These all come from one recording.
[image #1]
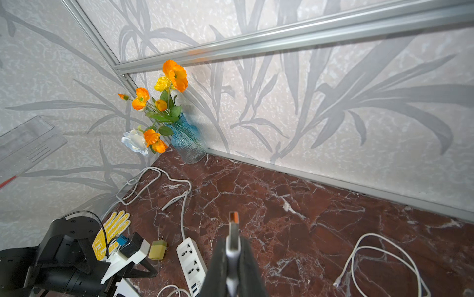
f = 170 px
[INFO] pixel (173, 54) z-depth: 0.453 m.
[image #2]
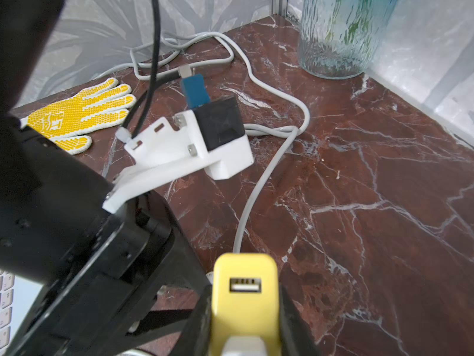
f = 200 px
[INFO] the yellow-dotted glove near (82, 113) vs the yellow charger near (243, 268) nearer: The yellow charger.
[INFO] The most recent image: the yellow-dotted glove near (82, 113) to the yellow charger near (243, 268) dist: 0.390 m.
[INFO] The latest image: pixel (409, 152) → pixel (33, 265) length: 0.338 m.
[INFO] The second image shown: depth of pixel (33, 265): 0.092 m.
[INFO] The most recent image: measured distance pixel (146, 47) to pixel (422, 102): 0.525 m.
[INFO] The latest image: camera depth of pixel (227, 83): 0.347 m.
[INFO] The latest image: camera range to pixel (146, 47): 0.443 m.
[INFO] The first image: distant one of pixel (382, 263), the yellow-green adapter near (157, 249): The yellow-green adapter near (157, 249).
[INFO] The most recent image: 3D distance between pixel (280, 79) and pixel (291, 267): 0.279 m.
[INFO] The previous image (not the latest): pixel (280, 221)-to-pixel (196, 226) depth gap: 0.075 m.
